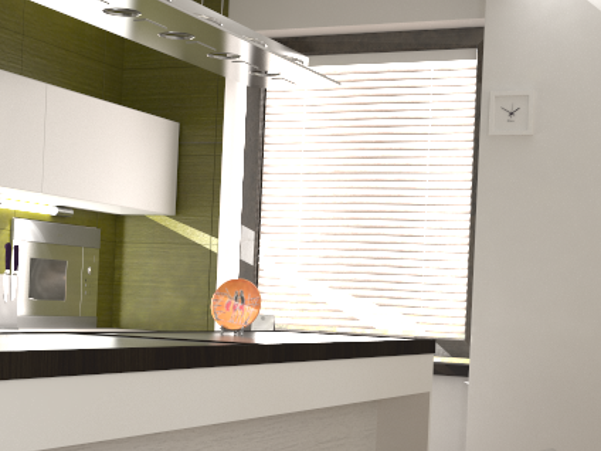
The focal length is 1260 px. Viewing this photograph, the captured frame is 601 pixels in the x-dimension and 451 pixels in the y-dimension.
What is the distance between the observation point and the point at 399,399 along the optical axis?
471 cm

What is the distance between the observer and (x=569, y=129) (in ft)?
16.7

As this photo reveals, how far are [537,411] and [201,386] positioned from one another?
7.76 feet

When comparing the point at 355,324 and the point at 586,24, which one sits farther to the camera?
the point at 355,324

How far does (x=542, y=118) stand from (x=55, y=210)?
2.12m

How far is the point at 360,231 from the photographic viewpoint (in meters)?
5.74

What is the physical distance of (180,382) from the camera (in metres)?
2.93

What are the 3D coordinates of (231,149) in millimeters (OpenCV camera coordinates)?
(-323, -353, 5919)

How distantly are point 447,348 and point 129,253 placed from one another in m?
1.59

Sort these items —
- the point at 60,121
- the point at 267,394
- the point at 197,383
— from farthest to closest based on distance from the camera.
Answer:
the point at 60,121
the point at 267,394
the point at 197,383

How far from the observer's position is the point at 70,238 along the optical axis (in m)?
5.66

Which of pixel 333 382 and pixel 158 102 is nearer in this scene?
pixel 333 382

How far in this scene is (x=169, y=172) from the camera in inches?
230

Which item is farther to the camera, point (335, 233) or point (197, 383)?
point (335, 233)

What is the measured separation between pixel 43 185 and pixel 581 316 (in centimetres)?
219

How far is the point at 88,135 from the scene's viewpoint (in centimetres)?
522

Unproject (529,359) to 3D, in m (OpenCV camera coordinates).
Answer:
(0.92, 0.54, 5.07)

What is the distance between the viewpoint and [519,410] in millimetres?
5072

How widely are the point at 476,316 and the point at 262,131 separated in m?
1.46

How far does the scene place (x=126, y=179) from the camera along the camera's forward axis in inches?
216

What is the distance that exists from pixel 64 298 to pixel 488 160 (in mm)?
1971

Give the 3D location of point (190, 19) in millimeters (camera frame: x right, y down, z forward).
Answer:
(-292, -544, 3366)

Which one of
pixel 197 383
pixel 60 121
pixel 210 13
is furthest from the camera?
pixel 60 121
